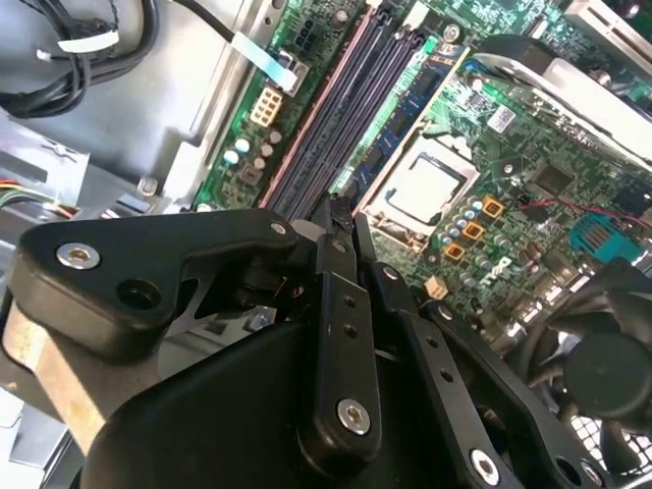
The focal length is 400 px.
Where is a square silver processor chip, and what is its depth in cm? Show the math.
Pixel: (433, 175)
Opposite edges: (387, 236), (454, 148)
Size in the image = √((454 − 387)² + (236 − 148)²) = 111 px
True size ≈ 6.7 cm
Depth = focal length × true size / size in the image = 400 × 6.7 / 111 = 24.1 cm
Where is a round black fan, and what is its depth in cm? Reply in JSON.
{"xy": [598, 379], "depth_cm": 19.8}
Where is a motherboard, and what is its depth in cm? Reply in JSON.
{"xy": [479, 124], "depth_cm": 23.1}
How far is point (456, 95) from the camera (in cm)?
22.2
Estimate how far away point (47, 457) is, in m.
0.158
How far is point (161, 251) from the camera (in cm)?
8.0
